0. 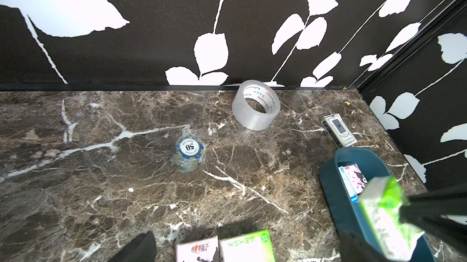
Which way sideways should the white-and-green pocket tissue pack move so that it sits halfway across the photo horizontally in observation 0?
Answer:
Left.
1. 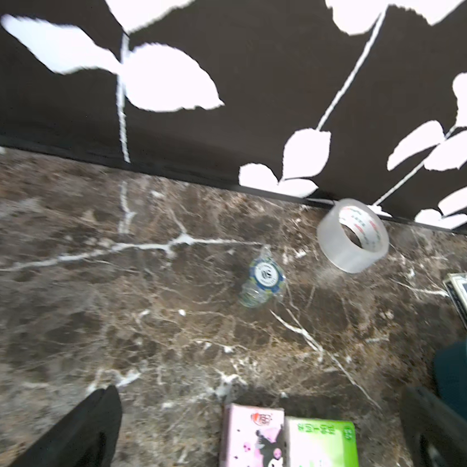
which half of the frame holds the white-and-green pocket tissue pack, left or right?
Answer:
Right.
